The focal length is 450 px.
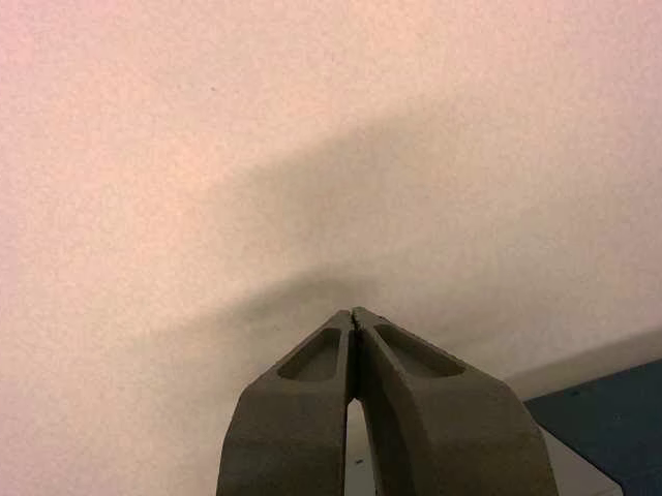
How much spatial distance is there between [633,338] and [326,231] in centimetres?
16.1

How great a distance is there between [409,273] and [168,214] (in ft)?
0.401

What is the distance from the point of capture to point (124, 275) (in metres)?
0.218

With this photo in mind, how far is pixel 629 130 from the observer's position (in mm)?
227

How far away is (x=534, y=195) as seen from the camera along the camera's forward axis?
0.224 m

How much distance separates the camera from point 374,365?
107mm

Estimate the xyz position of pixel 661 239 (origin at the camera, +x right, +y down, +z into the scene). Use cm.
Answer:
(16.5, -0.4, 22.5)

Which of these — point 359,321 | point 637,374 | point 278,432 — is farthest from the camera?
point 637,374

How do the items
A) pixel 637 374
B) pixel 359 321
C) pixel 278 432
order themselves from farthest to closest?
pixel 637 374
pixel 359 321
pixel 278 432

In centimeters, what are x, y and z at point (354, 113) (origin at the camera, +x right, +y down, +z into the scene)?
(1.1, -6.7, 22.4)

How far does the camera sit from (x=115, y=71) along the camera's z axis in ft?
0.728

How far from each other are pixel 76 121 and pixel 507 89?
216 mm

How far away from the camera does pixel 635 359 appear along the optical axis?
0.222 m

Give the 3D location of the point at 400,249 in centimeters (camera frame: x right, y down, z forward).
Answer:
(3.4, 0.1, 22.2)

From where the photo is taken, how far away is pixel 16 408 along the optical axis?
0.214m

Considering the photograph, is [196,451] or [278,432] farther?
[196,451]

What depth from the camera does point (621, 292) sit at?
0.731 feet

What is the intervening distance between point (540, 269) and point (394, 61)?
0.126m

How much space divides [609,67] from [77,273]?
0.937 feet

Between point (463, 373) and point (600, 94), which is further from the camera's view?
point (600, 94)

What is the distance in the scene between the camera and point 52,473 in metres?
0.213

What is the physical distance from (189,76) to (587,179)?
0.205 m

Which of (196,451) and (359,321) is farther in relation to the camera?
(196,451)
